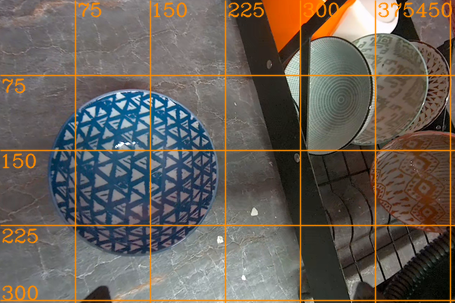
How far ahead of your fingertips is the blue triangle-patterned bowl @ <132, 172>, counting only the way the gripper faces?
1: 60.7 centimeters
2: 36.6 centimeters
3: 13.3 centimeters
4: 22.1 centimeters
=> 3
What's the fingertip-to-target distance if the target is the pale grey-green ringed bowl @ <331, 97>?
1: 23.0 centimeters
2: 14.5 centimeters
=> 1
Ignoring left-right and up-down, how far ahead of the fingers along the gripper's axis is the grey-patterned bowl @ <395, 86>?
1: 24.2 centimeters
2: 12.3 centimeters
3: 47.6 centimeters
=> 1
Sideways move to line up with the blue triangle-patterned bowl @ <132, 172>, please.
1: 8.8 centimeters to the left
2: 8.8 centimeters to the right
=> 1
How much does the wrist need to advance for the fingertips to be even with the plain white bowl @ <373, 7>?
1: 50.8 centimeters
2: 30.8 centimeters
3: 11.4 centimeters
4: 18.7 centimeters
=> 2
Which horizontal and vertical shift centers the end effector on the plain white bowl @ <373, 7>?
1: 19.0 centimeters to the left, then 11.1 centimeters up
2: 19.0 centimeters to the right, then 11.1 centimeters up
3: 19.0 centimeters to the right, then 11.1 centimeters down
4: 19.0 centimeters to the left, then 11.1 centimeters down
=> 2
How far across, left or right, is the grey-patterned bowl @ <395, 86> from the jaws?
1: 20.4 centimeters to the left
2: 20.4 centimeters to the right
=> 2
